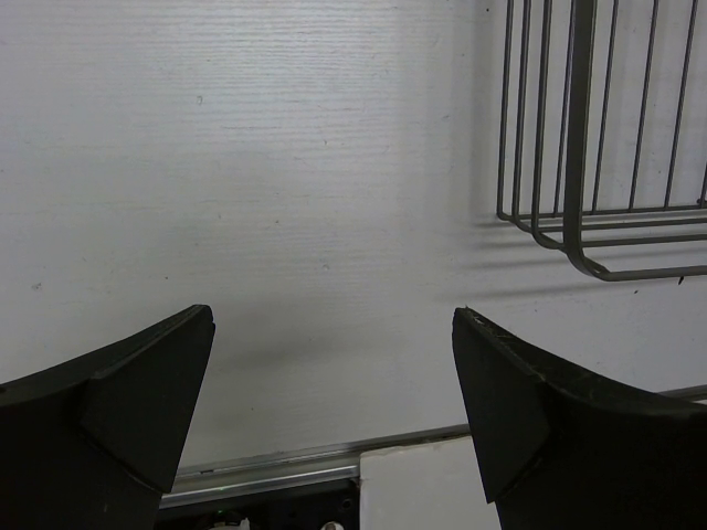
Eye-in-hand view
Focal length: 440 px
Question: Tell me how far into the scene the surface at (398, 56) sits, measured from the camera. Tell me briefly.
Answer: Close to 264 millimetres.

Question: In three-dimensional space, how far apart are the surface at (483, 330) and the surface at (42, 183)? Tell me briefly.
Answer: About 246 millimetres, straight-line.

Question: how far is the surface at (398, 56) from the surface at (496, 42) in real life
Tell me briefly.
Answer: About 67 millimetres, straight-line.

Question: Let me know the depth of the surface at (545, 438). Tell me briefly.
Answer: Estimated at 79 millimetres.

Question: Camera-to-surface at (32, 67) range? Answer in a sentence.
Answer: The surface at (32, 67) sits about 225 millimetres away.

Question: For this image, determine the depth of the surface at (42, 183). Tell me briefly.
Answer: Somewhere near 238 millimetres.

